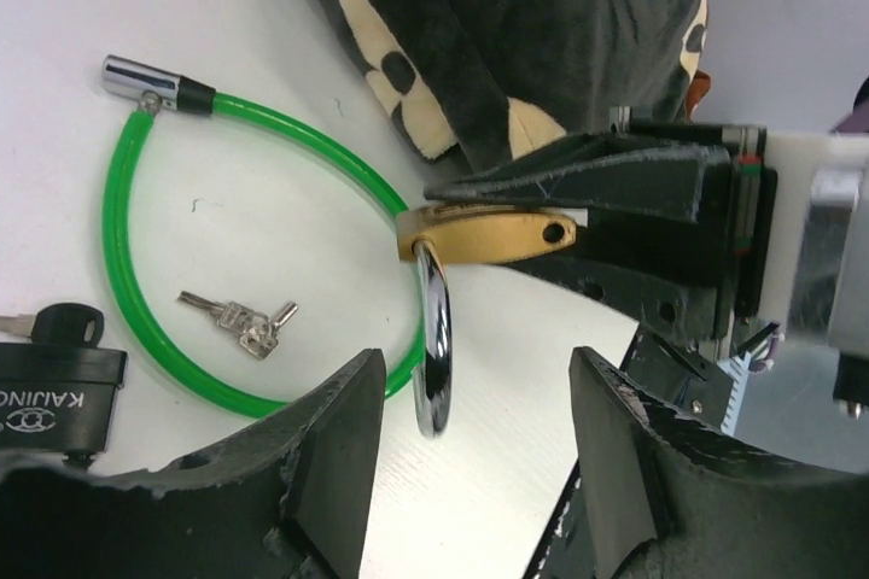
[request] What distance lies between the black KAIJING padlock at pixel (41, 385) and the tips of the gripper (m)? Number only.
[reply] 0.21
